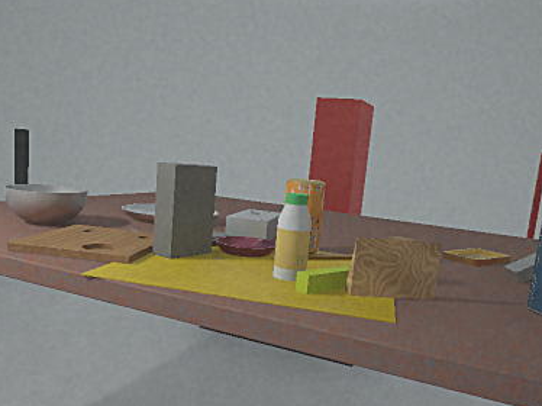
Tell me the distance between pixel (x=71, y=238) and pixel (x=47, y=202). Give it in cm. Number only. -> 15
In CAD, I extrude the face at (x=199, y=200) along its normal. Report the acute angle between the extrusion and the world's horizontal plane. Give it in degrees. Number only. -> 0
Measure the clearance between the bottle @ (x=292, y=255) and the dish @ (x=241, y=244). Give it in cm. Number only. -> 8
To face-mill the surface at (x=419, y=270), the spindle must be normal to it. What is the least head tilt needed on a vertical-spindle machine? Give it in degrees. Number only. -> 90
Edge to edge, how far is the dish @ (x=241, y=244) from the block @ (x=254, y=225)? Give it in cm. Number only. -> 5
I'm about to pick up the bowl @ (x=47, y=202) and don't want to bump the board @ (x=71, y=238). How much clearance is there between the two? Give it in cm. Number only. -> 3
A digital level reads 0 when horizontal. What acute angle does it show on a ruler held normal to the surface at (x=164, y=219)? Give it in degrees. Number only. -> 0
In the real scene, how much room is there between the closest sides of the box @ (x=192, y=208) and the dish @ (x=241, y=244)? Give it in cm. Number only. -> 1
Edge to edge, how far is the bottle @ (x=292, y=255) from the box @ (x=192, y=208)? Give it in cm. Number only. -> 14
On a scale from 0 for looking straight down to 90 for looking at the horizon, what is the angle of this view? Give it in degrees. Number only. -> 84
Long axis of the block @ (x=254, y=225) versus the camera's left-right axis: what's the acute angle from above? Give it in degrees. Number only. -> 76
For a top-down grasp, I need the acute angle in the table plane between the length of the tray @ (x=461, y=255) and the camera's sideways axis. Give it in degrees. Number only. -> 39
